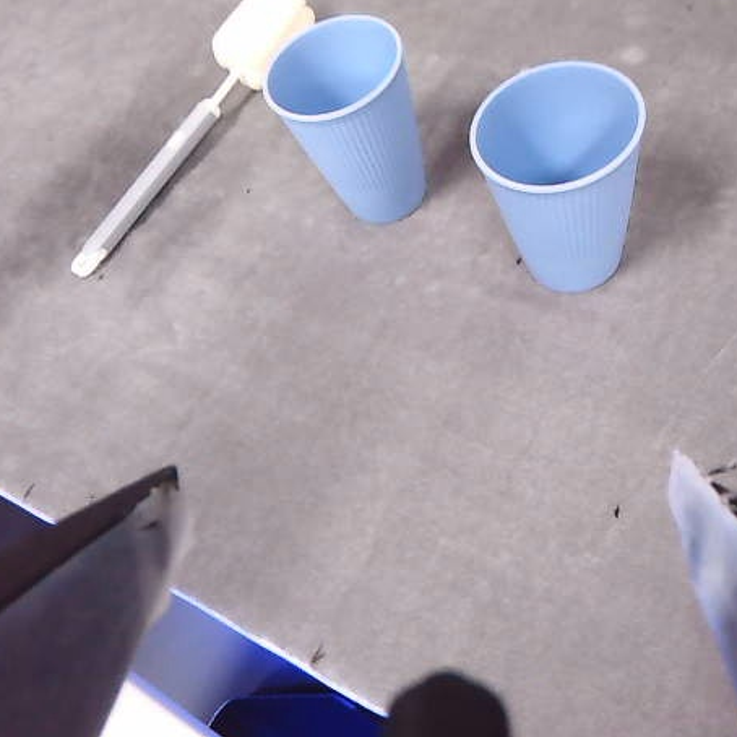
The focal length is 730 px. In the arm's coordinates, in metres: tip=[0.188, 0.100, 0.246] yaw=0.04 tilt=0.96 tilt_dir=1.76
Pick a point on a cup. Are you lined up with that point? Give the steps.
Cup: pixel (557, 133)
Going straight down, the gripper lands at: (537, 689)
Gap right in the picture ≈ 0.034 m
Gap up in the picture ≈ 0.262 m
Picture right, in the arm's axes = (cos(yaw), sin(yaw)) = (cos(0.04), sin(0.04)) = (0.999, 0.040)
Picture up, in the arm's axes = (-sin(yaw), cos(yaw)) = (-0.040, 0.999)
Move = gap right * picture right + gap up * picture up = 0.034 * (0.999, 0.040) + 0.262 * (-0.040, 0.999) = (0.023, 0.263) m
Target = tip + move = (0.188, 0.100) + (0.023, 0.263) = (0.211, 0.363) m
Distance to move = sqrt(0.023^2 + 0.263^2) = 0.264 m
Lined up (within 0.02 m)? 0.264 >= 0.02, so no
